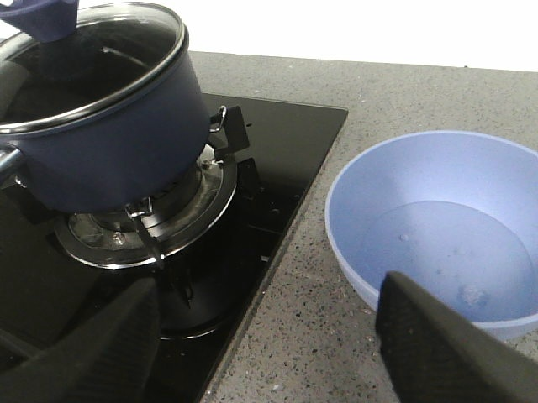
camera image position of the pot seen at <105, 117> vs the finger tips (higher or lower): higher
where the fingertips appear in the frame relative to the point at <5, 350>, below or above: above
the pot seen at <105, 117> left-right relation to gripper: left
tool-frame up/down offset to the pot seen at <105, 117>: up: 2.5 centimetres
